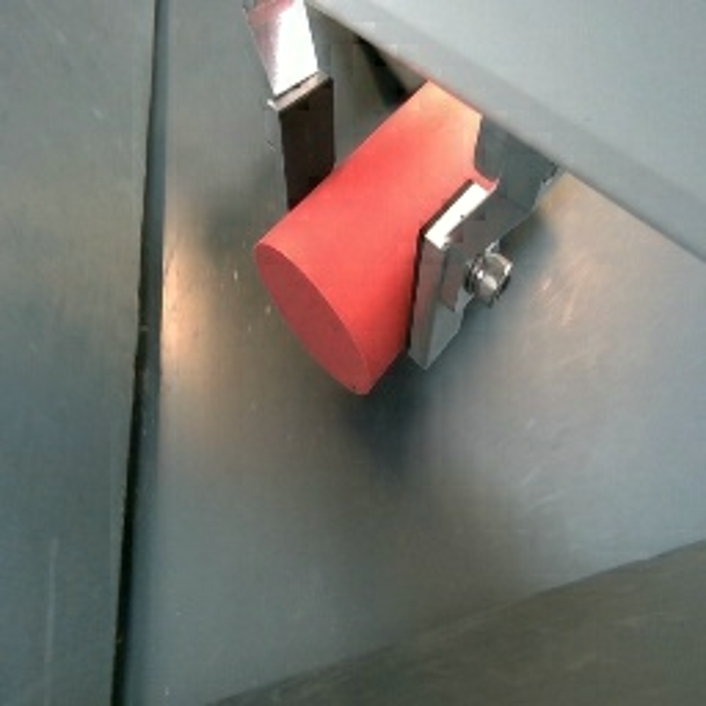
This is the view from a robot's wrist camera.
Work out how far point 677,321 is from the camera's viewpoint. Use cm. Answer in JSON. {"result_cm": 16.9}
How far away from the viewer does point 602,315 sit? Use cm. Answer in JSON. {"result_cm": 17.4}
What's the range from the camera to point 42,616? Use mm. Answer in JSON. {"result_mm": 119}
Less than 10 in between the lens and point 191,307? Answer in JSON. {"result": true}
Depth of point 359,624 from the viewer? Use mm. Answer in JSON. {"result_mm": 132}
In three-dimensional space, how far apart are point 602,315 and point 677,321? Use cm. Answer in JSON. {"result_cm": 2.8}
